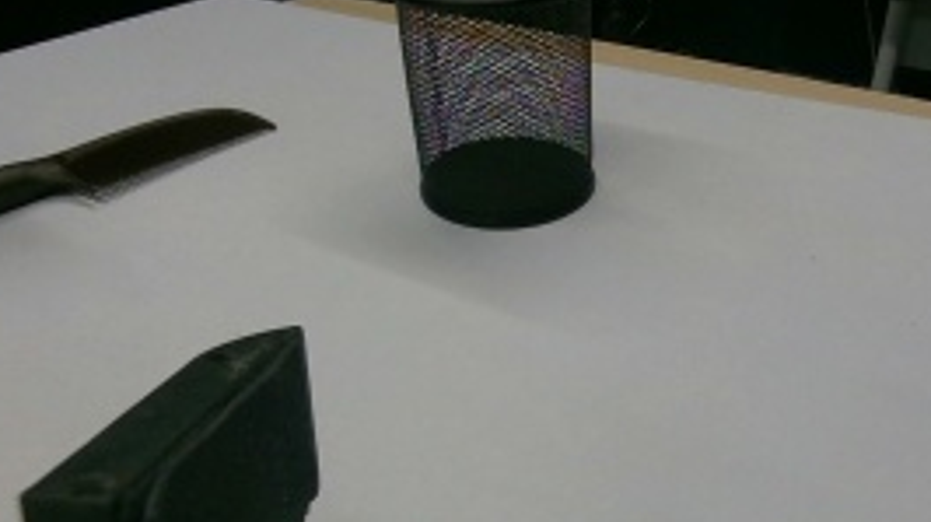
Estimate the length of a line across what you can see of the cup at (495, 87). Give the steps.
Physical span: about 7.5 cm
Edges: (407, 87), (589, 87)
Span in the image = 589 - 407 = 182 px
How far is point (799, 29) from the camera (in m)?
1.827
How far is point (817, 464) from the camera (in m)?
0.226
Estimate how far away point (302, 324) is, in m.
0.284
